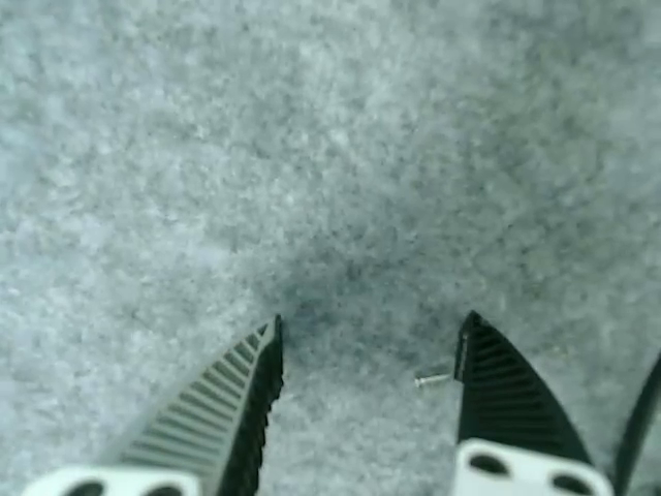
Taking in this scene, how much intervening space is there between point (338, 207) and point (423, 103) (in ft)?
0.10

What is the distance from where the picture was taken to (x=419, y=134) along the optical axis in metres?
0.10

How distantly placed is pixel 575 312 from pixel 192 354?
10.0 centimetres

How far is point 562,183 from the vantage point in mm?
112

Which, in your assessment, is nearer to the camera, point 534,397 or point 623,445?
point 534,397

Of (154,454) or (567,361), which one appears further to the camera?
(567,361)

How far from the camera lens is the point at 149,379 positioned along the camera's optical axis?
11.9cm

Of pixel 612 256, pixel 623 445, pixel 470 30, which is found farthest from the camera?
pixel 623 445

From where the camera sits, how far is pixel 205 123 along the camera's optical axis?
0.330ft

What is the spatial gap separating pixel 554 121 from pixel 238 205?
75 millimetres

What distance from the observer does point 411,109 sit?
10.3 centimetres

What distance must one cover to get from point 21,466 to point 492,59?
0.510ft

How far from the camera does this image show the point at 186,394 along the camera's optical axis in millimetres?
91

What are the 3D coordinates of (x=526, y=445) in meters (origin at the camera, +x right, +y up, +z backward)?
(0.032, -0.032, -0.076)

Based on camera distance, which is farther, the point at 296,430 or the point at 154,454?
the point at 296,430

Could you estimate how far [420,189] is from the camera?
10.9cm

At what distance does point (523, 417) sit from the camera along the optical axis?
0.08 meters

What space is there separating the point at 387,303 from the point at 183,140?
62 millimetres

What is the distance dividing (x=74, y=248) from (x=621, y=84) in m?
0.13

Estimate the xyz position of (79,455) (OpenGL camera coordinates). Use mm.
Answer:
(-66, -55, -124)

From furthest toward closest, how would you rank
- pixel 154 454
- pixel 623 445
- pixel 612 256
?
pixel 623 445, pixel 612 256, pixel 154 454

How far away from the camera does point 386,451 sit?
0.13 meters

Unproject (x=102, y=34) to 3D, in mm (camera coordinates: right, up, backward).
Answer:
(-45, 42, -94)
